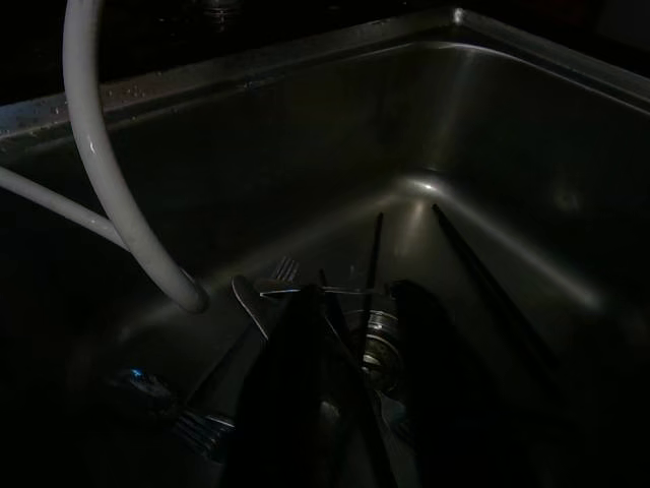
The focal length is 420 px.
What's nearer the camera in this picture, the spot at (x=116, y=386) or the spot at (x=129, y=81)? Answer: The spot at (x=129, y=81).
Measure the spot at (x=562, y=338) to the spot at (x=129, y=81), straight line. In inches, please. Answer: 18.2 in.
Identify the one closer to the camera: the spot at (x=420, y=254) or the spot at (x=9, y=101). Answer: The spot at (x=9, y=101).
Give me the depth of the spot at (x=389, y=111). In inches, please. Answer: 18.0 in.
